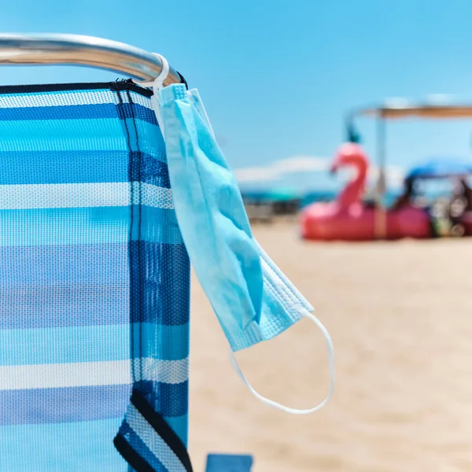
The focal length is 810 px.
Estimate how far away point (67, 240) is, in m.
0.525
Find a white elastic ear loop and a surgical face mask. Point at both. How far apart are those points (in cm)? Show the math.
White elastic ear loop: pixel (278, 404), depth ≈ 49.3 cm
Surgical face mask: pixel (225, 234), depth ≈ 50.3 cm
Difference across the image ≈ 10.8 cm
Depth difference = 50.3 − 49.3 = 1.0 cm
Total distance = √(difference across the image² + depth difference²) = √(10.8² + 1.0²) = 10.8 cm
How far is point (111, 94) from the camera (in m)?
0.543
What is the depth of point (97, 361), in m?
0.526
